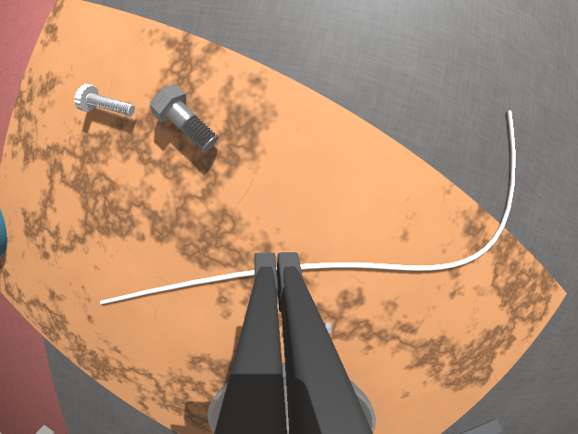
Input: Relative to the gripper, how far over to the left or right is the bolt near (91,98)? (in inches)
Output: left by 5.8 in
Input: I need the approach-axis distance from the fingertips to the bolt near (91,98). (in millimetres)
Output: approx. 117 mm
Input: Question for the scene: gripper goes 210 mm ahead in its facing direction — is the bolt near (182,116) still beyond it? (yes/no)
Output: no
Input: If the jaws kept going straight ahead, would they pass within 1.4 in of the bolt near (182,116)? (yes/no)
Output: no
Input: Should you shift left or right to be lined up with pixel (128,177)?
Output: left
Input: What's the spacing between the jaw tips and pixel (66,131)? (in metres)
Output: approx. 0.240 m
